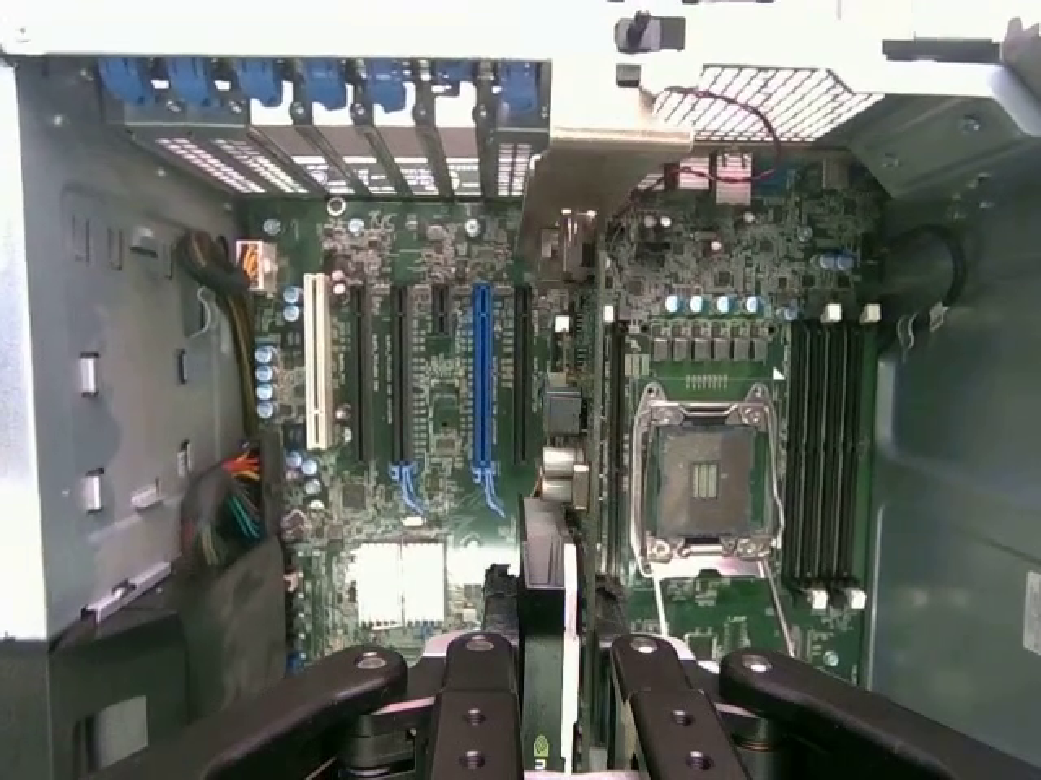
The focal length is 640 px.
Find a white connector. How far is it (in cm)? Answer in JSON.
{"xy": [316, 283], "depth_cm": 31.0}
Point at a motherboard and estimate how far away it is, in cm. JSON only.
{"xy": [425, 358], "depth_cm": 32.7}
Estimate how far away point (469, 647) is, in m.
0.11
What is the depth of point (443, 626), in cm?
33.6
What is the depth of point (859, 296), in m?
0.33
